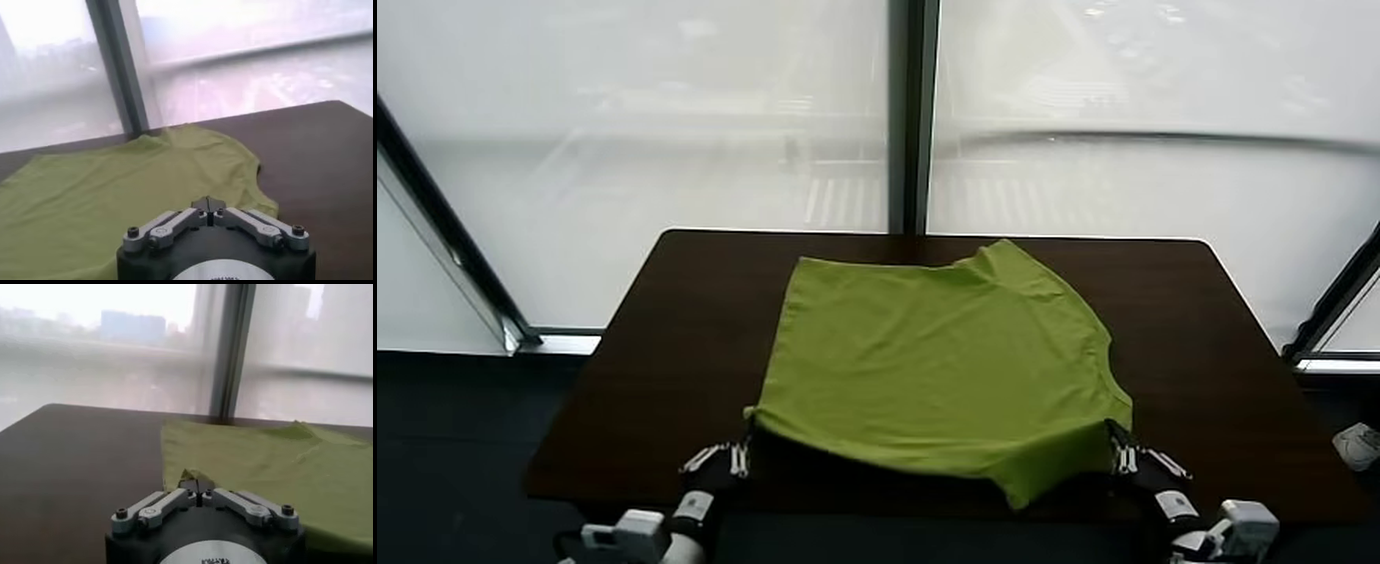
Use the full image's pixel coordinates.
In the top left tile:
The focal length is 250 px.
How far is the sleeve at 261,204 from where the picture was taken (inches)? 14.5 in.
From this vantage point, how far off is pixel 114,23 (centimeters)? 82.7 cm.
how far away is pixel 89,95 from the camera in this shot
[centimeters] 92.4 cm.
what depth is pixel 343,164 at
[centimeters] 42.2 cm.
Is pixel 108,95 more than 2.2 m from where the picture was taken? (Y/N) N.
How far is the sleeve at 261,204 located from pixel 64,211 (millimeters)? 341 mm.
